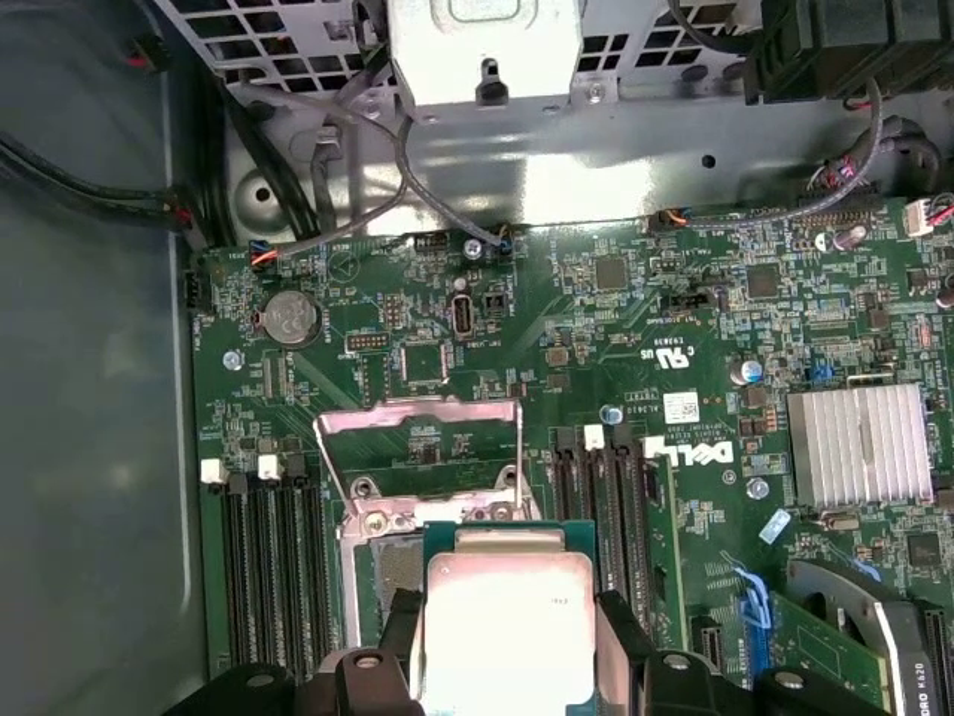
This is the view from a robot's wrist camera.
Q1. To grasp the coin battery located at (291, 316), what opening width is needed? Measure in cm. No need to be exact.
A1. 2 centimeters

